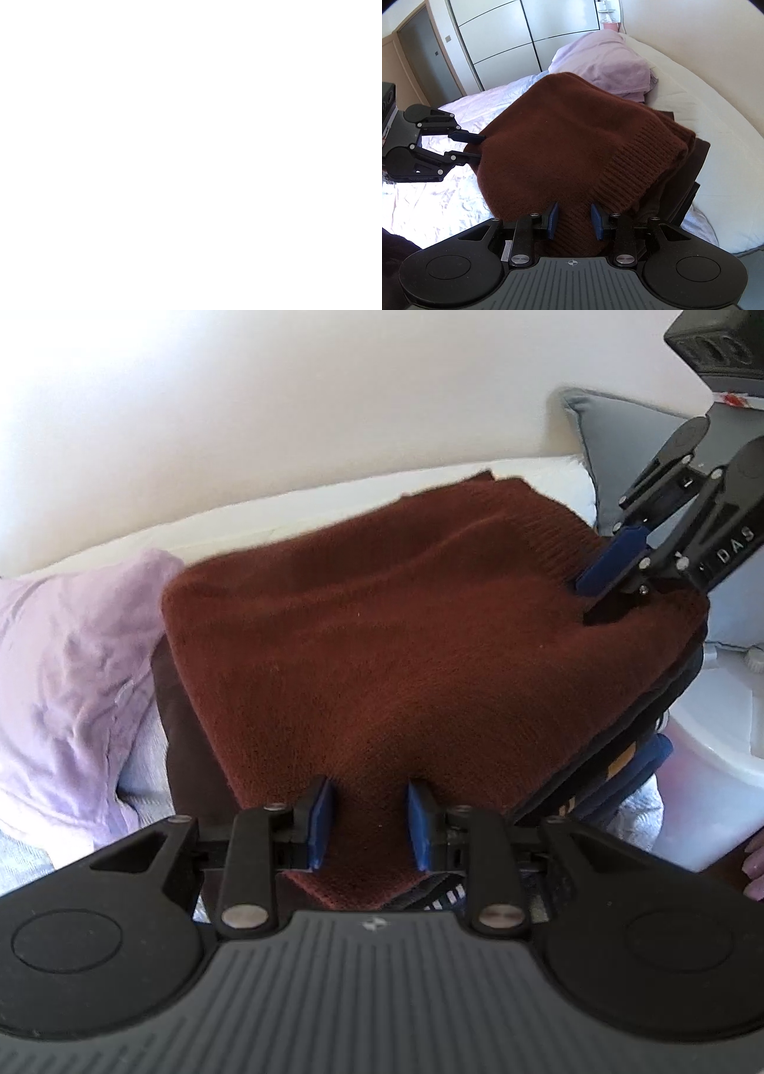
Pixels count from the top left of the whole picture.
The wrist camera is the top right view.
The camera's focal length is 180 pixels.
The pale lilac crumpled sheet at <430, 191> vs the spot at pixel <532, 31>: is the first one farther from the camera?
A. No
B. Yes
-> A
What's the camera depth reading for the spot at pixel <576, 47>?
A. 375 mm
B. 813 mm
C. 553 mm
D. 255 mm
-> B
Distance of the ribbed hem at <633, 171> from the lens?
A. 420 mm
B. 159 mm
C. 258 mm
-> B
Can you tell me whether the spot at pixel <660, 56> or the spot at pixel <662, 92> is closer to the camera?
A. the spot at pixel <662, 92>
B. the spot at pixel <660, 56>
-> A
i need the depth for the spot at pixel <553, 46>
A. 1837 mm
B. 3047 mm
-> A
